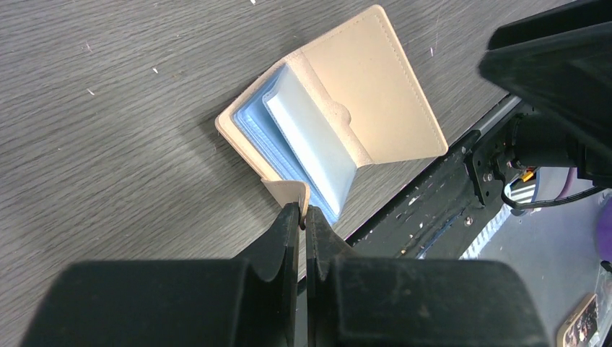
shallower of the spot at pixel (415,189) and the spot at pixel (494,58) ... spot at pixel (494,58)
